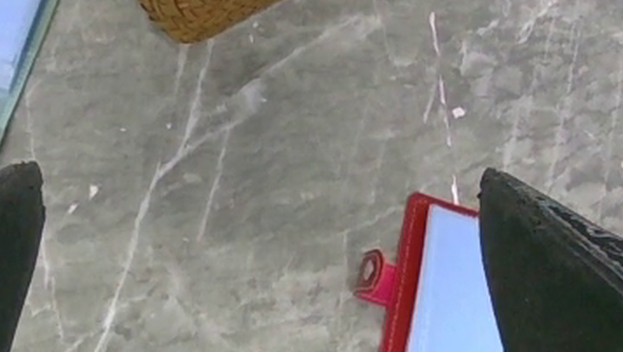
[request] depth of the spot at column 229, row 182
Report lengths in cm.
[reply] 38cm
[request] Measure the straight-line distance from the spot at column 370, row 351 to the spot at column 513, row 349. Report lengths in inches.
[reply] 10in
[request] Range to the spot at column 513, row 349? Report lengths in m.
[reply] 0.13m
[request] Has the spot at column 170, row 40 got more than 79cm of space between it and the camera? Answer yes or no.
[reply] no
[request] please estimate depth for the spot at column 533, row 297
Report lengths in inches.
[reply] 5in
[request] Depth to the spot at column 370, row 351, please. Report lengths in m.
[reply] 0.39m
